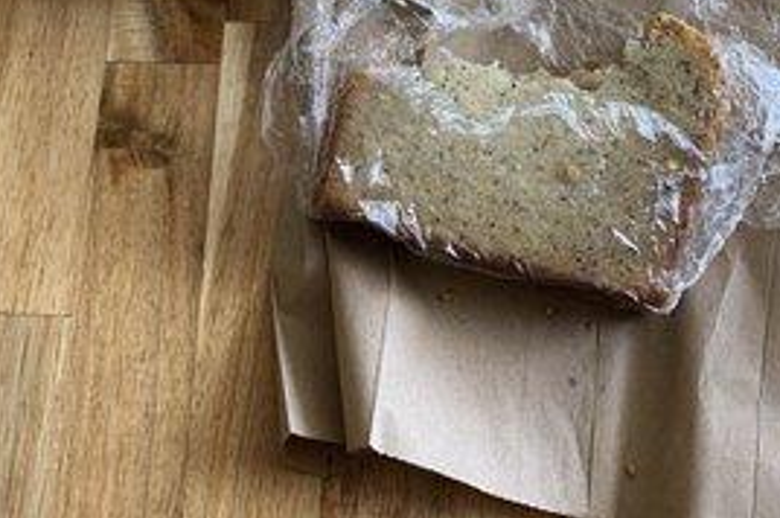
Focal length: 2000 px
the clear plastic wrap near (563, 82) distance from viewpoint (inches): 23.2
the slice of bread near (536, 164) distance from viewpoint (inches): 22.5
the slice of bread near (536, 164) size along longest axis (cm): 11.2
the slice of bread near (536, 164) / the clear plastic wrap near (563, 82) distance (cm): 3.0
